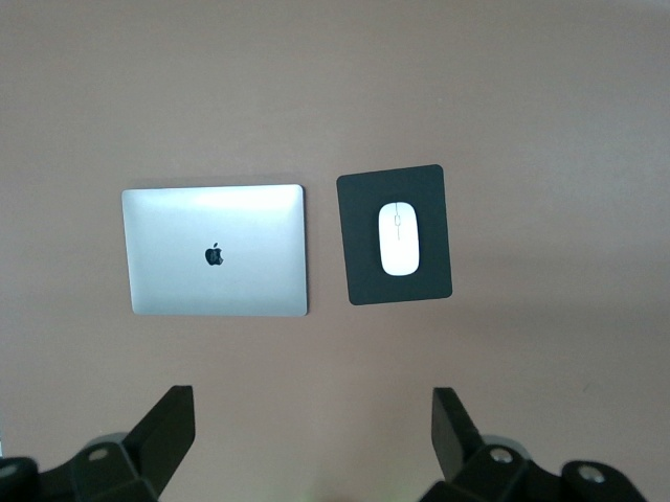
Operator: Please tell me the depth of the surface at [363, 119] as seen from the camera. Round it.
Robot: 62 centimetres.
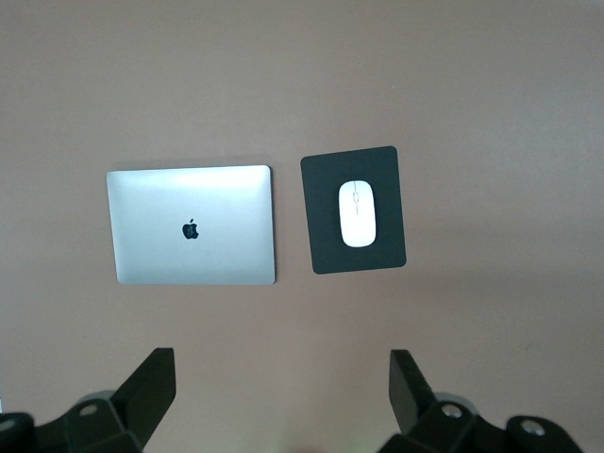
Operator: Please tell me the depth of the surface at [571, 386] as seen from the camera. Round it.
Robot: 64 centimetres.
